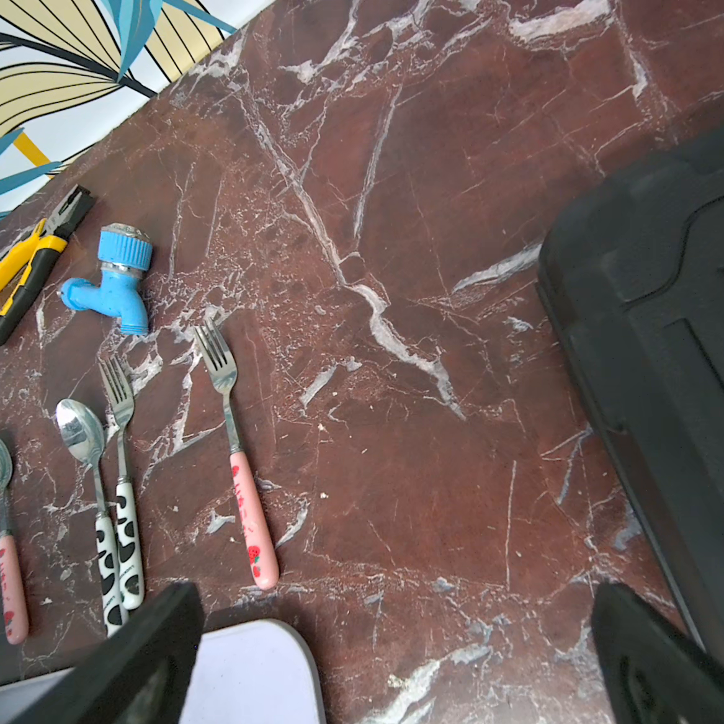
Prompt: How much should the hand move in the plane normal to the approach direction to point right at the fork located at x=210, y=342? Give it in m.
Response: 0.142 m to the left and 0.039 m down

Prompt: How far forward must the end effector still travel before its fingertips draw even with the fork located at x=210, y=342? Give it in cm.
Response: 22.9 cm

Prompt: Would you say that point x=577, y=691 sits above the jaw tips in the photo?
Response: no

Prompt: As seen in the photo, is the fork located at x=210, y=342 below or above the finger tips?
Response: above

